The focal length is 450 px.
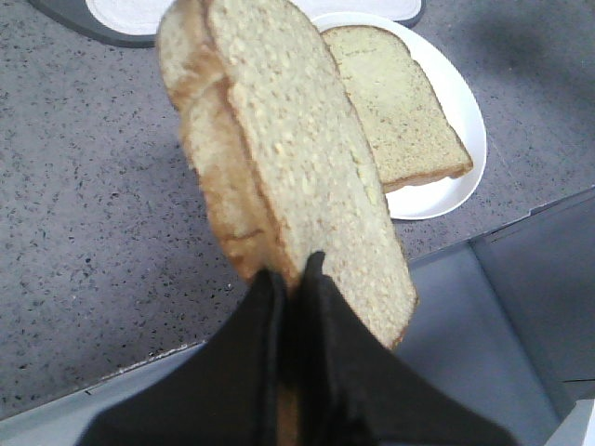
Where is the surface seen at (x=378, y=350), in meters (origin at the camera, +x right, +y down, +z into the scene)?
(0.015, 0.027, 0.083)

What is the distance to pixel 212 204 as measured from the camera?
0.386ft

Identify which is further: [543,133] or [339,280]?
[543,133]

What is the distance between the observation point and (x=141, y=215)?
27.4 cm

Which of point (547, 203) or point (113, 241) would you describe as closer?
point (113, 241)

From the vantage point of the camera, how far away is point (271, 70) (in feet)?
0.442

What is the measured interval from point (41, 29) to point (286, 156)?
254 millimetres

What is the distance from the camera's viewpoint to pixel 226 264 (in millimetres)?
281

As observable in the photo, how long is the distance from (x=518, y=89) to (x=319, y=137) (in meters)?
0.377

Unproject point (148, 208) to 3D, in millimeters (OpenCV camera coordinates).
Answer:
(-91, 4, 277)

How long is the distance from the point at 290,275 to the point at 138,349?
164 millimetres

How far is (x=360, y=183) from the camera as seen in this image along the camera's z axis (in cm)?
17.4

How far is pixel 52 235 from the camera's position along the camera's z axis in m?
0.252

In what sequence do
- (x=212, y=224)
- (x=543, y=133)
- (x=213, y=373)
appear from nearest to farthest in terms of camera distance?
(x=213, y=373)
(x=212, y=224)
(x=543, y=133)

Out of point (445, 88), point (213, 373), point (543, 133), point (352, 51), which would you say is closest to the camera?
point (213, 373)

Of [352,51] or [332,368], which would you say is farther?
[352,51]

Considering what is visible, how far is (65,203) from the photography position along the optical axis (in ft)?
0.854

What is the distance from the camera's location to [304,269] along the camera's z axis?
0.400ft

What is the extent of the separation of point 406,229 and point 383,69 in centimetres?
12.7

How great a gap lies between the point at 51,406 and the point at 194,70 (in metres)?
0.196

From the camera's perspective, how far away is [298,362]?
0.110 meters

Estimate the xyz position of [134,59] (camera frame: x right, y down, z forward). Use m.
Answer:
(-0.112, -0.098, 0.313)

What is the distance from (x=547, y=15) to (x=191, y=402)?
0.603m
